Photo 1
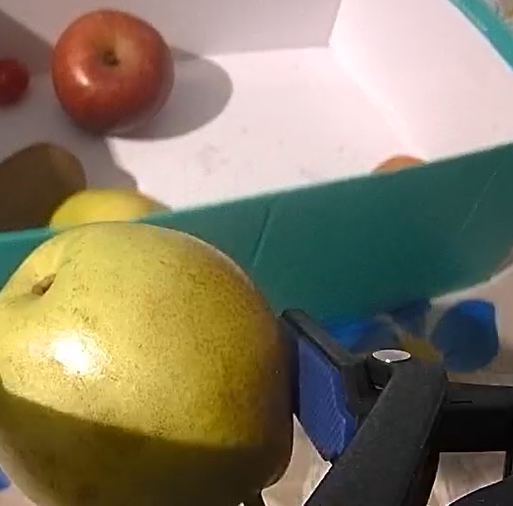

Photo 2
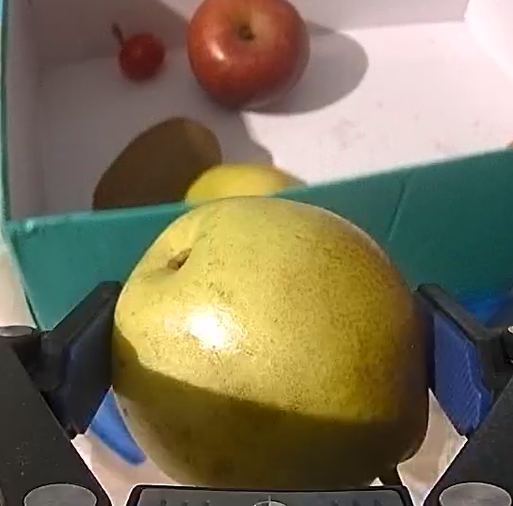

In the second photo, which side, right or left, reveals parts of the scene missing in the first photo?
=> left
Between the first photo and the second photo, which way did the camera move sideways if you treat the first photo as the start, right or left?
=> left
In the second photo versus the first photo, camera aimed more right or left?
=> left
